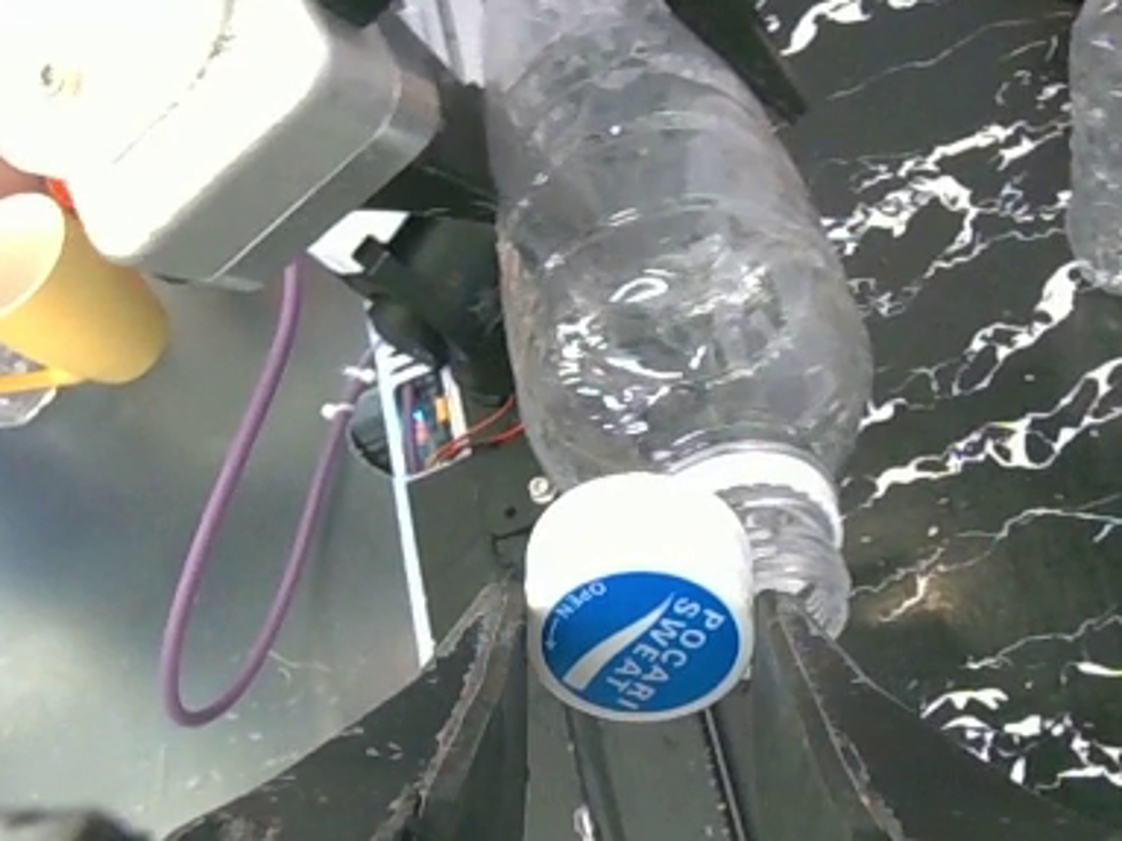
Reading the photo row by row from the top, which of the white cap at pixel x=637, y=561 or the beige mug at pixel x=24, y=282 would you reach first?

the beige mug

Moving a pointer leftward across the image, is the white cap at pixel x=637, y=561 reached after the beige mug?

no

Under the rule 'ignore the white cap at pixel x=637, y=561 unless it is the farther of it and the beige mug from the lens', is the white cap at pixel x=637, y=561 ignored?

yes

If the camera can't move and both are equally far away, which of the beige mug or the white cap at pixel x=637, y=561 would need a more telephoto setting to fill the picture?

the white cap

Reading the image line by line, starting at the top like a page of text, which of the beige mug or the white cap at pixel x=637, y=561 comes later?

the white cap

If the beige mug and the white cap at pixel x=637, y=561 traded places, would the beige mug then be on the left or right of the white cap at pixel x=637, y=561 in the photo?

right

